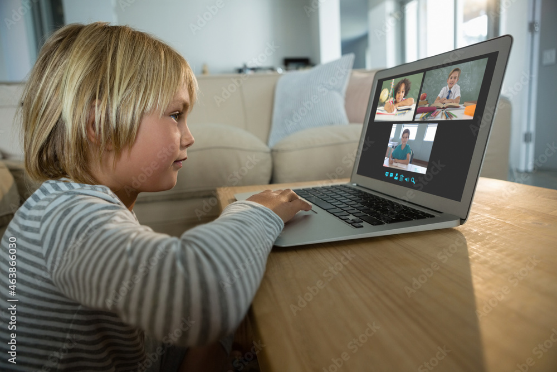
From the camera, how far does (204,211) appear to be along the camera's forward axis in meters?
1.40

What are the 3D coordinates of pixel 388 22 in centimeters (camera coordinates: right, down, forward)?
(168, -251, 534)

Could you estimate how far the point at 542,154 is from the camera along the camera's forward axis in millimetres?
3623

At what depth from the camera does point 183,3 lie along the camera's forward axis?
5684mm

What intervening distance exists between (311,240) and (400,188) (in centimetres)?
30

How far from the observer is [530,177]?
10.9 ft

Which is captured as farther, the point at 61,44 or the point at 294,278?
the point at 61,44

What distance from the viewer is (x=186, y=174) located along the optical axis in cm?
137

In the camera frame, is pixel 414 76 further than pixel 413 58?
No

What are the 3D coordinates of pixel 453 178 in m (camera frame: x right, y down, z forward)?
(0.27, -0.01, 0.54)

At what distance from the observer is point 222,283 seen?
303 millimetres

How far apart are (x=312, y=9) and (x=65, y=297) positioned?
6.21 metres

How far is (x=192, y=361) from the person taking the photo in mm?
683

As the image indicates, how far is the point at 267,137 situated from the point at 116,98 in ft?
5.27

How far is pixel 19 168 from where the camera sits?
4.47 ft

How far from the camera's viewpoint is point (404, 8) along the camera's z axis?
5.16m

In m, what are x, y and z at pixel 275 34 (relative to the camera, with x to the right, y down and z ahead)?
(-0.04, -2.62, 6.02)

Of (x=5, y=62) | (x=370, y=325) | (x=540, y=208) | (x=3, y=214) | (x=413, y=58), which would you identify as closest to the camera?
(x=370, y=325)

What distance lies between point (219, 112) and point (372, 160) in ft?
4.61

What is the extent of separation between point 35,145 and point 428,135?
0.62 m

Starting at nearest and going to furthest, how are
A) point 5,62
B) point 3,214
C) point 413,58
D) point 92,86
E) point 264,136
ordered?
point 92,86 < point 3,214 < point 264,136 < point 5,62 < point 413,58

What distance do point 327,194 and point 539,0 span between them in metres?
4.11

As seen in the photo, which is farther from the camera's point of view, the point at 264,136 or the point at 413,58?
the point at 413,58
